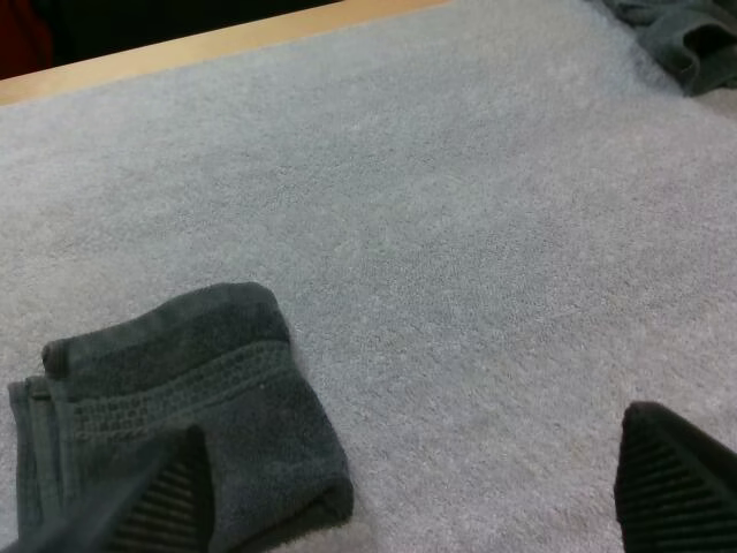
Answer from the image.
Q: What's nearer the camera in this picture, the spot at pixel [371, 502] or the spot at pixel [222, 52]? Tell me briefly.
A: The closer one is the spot at pixel [371, 502].
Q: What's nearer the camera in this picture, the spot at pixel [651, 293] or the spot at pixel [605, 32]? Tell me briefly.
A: The closer one is the spot at pixel [651, 293].
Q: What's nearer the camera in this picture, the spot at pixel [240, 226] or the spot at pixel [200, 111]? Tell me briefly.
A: The closer one is the spot at pixel [240, 226].
